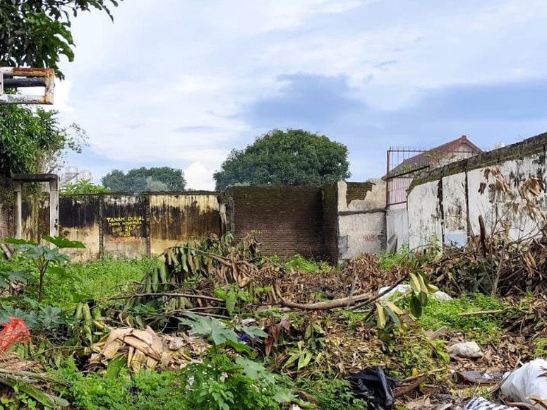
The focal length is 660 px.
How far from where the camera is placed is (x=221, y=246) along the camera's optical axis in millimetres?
7743

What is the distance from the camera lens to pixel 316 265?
14.5 metres

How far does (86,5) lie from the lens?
5.77m

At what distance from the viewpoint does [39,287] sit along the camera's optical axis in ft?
18.9

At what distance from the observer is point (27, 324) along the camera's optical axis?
15.0 ft

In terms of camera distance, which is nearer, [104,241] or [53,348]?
[53,348]

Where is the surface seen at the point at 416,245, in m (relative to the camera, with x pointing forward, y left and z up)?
(14.67, -2.89, -0.85)

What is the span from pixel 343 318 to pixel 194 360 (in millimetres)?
1713

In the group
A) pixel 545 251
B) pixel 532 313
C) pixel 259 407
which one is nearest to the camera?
pixel 259 407

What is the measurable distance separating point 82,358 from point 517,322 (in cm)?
413

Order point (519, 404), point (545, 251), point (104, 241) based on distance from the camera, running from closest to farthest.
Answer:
point (519, 404)
point (545, 251)
point (104, 241)

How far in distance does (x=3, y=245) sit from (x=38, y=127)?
4.28 m

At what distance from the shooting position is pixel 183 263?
6.52 metres

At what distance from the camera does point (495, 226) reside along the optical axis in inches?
408

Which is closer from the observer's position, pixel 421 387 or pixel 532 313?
pixel 421 387

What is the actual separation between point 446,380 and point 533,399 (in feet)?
2.72

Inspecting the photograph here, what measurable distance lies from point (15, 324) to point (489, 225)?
9.41 m

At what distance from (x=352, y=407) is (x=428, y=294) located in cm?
182

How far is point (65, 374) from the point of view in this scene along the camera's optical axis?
11.5 feet

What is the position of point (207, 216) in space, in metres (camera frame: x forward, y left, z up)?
(16.93, 1.72, -0.31)

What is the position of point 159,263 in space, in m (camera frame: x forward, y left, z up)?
(6.51, 1.14, -0.59)

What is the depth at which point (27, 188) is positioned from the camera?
52.1 feet

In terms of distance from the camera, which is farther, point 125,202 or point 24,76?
point 125,202
